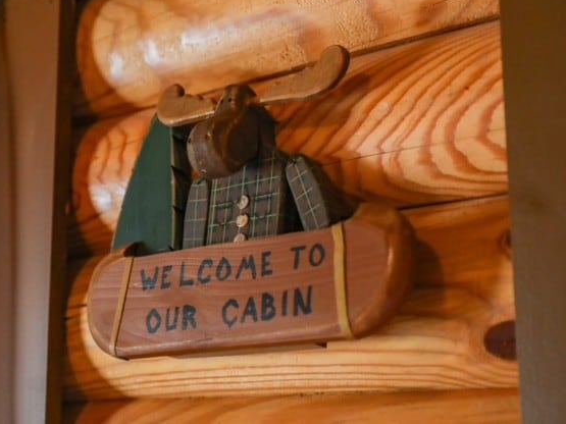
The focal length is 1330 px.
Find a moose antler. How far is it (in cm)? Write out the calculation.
Pixel: (277, 94)
Edges: (159, 114), (347, 67)
Span in the image = sqrt((347 - 159)**2 + (114 - 67)**2) = 194 px
Real span ~ 21.4 cm
Distance = focal length * real span / span in the image = 1330 * 21.4 / 194 = 146.7 cm
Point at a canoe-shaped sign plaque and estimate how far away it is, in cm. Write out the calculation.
Pixel: (256, 288)
Edges: (91, 316), (409, 264)
Span in the image = sqrt((409 - 91)**2 + (316 - 264)**2) = 322 px
Real span ~ 34.7 cm
Distance = focal length * real span / span in the image = 1330 * 34.7 / 322 = 143.3 cm
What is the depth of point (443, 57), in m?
1.462
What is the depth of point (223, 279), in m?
1.463
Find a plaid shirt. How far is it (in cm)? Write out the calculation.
Pixel: (258, 201)
Edges: (185, 219), (327, 187)
Span in the image = sqrt((327 - 185)**2 + (219 - 187)**2) = 146 px
Real span ~ 16.3 cm
Distance = focal length * real span / span in the image = 1330 * 16.3 / 146 = 148.5 cm
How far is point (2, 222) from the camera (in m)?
1.739
